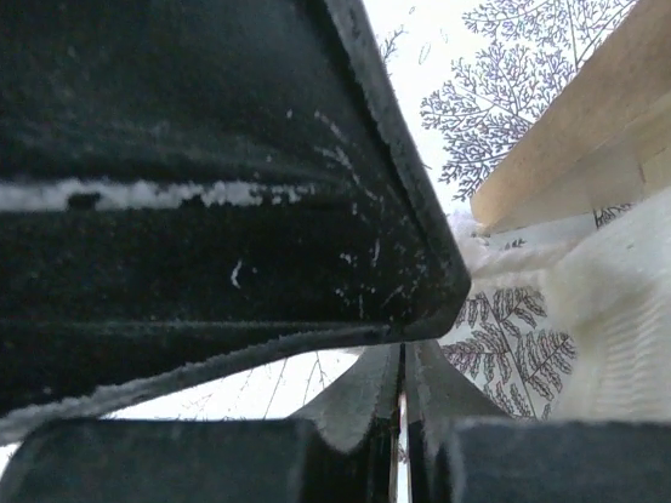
In camera coordinates, the spot at (317, 163) has a depth of 6 centimetres.
Of the spot at (436, 354) and the spot at (421, 262), the one sitting further away is the spot at (436, 354).
The distance from the camera to the spot at (493, 244) is 17 centimetres.
